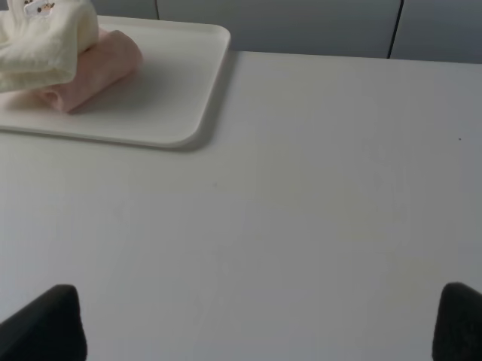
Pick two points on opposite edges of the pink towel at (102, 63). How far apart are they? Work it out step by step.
True size ≈ 13.4 cm
Edges: (55, 108), (130, 37)
Size in the image = sqrt((130 - 55)^2 + (108 - 37)^2) = 103 px
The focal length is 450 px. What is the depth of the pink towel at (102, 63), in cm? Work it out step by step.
Depth = focal length * true size / size in the image = 450 * 13.4 / 103 = 58.5 cm
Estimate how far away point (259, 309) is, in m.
0.398
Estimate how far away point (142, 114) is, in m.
0.572
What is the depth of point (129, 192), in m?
0.488
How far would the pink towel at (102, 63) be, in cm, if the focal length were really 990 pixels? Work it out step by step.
Depth = focal length * true size / size in the image = 990 * 13.4 / 103 = 128.8 cm
